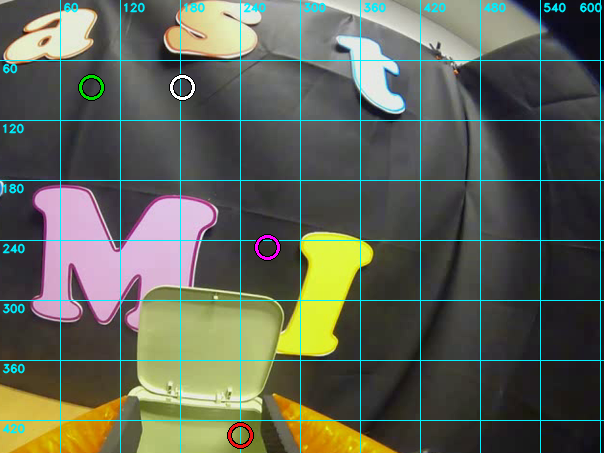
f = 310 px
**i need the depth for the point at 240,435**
384 mm

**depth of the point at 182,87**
506 mm

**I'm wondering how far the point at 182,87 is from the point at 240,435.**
715 mm

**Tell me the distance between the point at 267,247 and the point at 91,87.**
500 mm

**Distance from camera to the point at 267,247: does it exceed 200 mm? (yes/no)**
Yes

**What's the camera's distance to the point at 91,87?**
436 mm

